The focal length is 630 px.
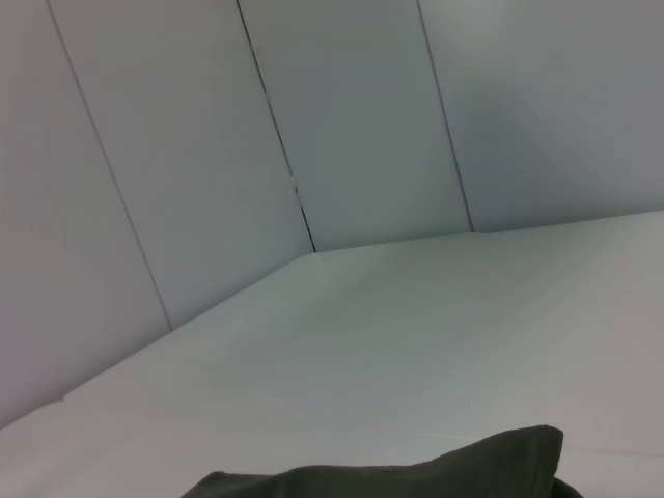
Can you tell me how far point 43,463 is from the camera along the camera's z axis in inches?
27.47

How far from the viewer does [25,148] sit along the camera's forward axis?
3.050 feet

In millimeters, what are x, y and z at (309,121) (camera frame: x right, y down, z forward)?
(-55, -255, 1240)

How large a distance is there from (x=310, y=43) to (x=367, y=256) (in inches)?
16.13

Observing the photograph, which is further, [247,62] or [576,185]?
[247,62]

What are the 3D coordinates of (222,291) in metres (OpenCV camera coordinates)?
(-0.217, 0.075, 1.186)

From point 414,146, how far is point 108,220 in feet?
1.732

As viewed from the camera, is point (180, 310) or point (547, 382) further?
point (180, 310)

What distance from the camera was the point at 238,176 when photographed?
123.0cm

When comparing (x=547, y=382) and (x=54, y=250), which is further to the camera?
(x=54, y=250)

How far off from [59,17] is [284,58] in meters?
0.407

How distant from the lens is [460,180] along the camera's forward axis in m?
1.066

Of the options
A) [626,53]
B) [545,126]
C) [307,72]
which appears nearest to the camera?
[626,53]

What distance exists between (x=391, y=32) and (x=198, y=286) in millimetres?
557

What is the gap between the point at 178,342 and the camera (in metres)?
0.995

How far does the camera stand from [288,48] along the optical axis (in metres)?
1.207

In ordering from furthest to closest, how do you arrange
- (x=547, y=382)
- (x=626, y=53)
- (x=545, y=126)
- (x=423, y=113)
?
(x=423, y=113)
(x=545, y=126)
(x=626, y=53)
(x=547, y=382)

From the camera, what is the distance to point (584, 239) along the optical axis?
2.876 ft

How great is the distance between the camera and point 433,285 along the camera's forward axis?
0.881m

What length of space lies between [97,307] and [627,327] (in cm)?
76.6

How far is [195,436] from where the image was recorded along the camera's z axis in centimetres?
63.9

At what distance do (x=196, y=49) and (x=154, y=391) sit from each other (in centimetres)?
66.6

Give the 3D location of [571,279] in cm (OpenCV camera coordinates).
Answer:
(27.5, 3.3, 74.4)
